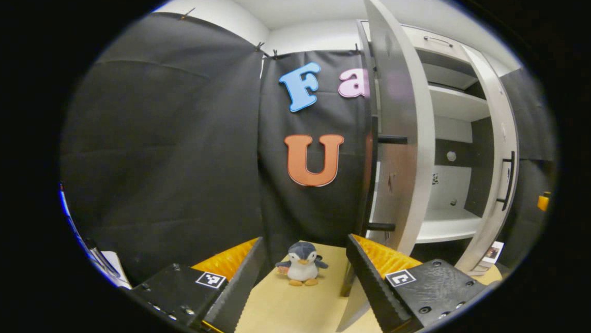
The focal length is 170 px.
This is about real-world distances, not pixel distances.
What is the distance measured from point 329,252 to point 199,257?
0.702m

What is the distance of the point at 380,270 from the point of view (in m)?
0.073

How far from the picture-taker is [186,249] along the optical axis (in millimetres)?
546

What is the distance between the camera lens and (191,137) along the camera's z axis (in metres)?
0.594

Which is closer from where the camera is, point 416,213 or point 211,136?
point 416,213

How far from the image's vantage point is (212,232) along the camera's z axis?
0.683m

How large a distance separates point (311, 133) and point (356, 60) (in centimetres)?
62.8

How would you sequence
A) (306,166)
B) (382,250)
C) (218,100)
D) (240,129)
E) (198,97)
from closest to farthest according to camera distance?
1. (382,250)
2. (198,97)
3. (218,100)
4. (240,129)
5. (306,166)

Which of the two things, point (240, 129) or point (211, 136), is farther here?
point (240, 129)

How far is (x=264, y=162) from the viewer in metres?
0.978

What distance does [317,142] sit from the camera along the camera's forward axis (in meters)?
0.904

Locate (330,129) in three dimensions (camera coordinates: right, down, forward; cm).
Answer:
(19.1, -23.3, 87.2)

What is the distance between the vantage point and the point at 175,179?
0.544 metres

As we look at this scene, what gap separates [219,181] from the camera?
2.377 feet

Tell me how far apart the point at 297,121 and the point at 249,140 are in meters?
0.300

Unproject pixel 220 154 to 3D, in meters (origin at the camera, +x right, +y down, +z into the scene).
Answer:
(-0.354, -0.063, 0.721)

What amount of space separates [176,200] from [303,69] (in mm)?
1064

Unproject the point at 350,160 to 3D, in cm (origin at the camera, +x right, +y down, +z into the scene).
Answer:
(29.2, -3.4, 84.7)

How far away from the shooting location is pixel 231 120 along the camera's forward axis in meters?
0.750

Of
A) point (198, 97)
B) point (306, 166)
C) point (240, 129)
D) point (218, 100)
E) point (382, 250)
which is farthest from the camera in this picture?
point (306, 166)

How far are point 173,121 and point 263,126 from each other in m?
0.538

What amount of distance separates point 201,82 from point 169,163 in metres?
0.428

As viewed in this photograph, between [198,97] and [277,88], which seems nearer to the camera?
[198,97]
